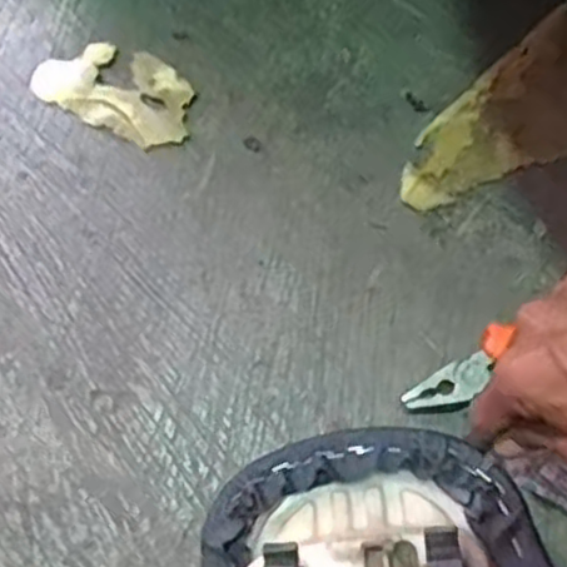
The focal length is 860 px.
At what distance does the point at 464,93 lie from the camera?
594mm

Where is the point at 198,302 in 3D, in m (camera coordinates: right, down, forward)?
(-0.056, 0.012, 0.561)

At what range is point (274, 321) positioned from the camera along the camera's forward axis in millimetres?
558

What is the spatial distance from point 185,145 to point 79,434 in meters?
0.207

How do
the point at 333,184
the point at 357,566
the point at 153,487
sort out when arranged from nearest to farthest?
the point at 357,566 → the point at 153,487 → the point at 333,184

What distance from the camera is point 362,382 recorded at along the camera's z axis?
546 millimetres

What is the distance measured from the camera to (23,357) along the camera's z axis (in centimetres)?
54.7

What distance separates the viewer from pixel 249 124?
1.944ft

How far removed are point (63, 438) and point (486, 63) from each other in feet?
1.233

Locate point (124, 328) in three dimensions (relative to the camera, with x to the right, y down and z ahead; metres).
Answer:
(-0.103, 0.029, 0.554)

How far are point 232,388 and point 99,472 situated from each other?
0.323ft

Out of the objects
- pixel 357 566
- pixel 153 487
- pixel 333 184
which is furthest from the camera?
pixel 333 184

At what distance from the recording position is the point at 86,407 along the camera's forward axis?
0.539 m

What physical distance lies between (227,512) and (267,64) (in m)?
0.308

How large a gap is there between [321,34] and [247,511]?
33.4 centimetres

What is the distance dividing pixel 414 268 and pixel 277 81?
161 millimetres

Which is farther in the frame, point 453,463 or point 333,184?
point 333,184

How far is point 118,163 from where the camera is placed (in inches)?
23.01

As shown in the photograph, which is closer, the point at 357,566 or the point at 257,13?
the point at 357,566

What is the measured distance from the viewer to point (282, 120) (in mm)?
593

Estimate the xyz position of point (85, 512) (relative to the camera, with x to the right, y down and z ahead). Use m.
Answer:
(-0.122, 0.141, 0.520)

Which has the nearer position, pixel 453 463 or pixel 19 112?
pixel 453 463

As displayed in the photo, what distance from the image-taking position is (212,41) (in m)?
0.610
